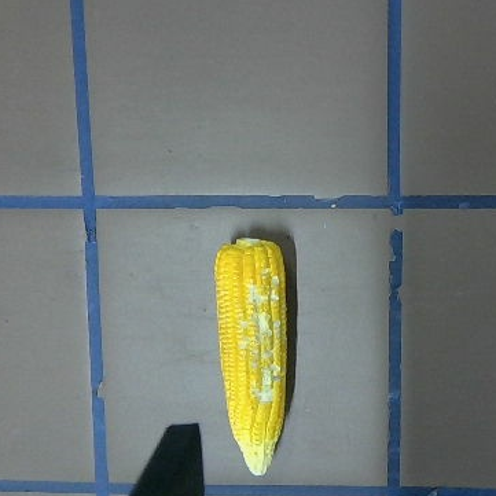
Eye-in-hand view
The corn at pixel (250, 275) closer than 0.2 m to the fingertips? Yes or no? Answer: No.
